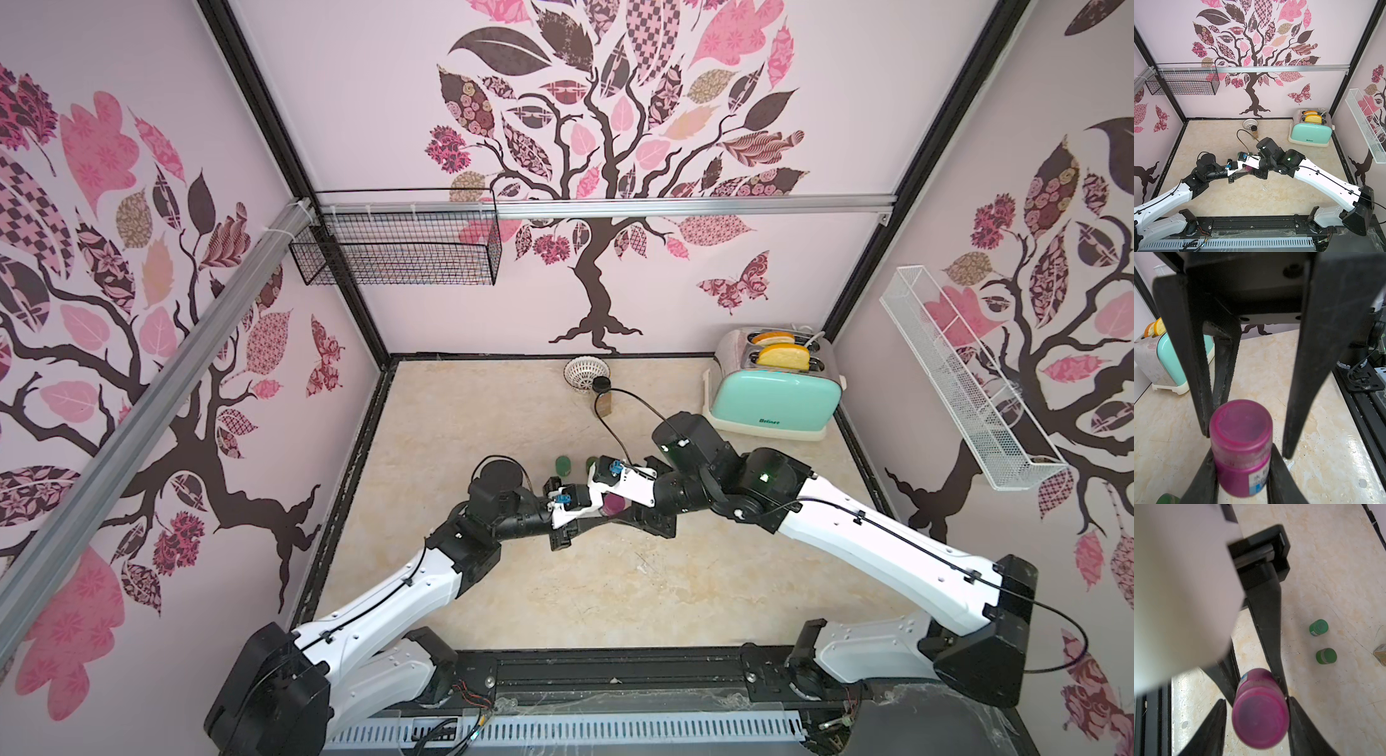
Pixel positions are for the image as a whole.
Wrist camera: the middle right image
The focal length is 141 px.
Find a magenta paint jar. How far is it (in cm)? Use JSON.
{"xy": [1240, 472], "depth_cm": 6.6}
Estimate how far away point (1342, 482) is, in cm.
23.0
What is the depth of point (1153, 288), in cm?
6.5
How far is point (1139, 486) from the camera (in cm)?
31.9
